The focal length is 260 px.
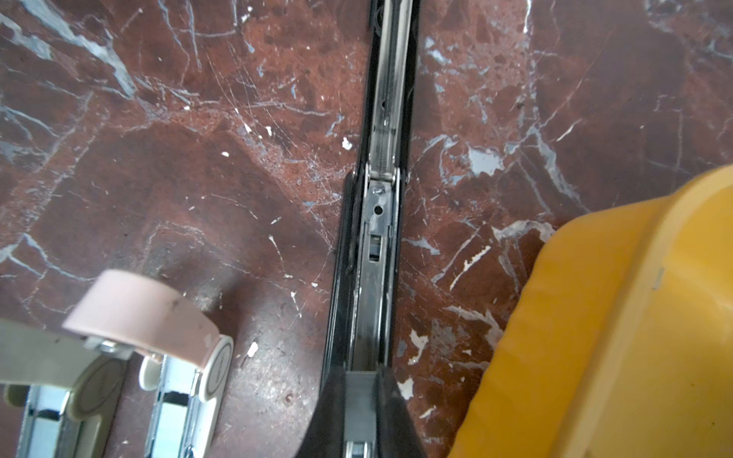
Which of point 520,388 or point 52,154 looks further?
point 52,154

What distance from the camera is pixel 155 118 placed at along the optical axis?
136 millimetres

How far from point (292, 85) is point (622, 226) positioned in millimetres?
162

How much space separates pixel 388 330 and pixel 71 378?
0.128 metres

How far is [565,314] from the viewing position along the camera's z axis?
0.331 feet

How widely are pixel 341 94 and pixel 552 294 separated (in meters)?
0.139

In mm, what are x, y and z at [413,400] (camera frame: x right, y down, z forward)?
(30, 85, 137)

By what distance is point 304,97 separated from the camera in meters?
0.142

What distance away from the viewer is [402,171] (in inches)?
4.59

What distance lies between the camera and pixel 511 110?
149mm

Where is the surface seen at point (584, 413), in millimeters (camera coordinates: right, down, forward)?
(66, 50, 75)

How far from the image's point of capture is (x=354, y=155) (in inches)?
5.58

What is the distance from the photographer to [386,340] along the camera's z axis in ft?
0.353

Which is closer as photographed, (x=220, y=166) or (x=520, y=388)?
(x=520, y=388)

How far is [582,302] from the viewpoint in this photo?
9.6cm

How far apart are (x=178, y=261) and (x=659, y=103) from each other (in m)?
0.288

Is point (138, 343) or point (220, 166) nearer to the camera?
point (138, 343)

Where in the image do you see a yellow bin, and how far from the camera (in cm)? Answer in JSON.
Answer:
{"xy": [635, 316], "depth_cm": 7.7}
